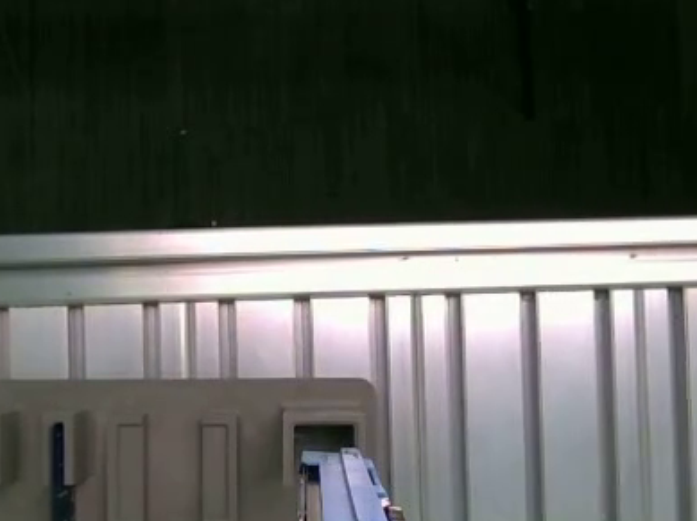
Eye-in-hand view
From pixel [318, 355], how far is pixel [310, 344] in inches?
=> 0.3in
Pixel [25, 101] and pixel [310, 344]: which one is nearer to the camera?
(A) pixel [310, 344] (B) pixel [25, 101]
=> A
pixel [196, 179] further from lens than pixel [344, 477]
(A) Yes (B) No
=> A
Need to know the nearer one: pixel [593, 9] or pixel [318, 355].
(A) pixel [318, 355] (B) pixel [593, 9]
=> A
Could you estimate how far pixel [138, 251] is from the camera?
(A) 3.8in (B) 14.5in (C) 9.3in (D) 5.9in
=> B
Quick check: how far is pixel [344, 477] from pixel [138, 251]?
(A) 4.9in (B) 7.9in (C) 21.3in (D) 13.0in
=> B
